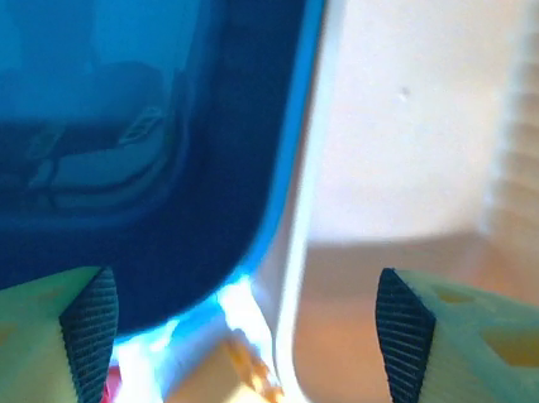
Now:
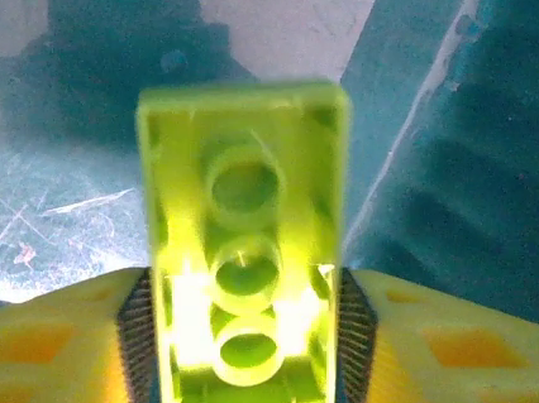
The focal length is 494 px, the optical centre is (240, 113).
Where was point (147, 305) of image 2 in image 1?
on the gripper
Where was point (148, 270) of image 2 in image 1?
on the gripper
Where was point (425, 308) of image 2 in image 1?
on the gripper
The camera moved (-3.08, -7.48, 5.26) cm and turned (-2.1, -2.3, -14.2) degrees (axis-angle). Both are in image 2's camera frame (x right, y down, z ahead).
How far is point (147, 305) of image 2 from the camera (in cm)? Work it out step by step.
Match in image 1: it moves with the camera, so can't triangulate
Depth by eye ≈ 8.5 cm
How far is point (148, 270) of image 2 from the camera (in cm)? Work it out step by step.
Match in image 1: it moves with the camera, so can't triangulate
Depth by eye ≈ 8.6 cm
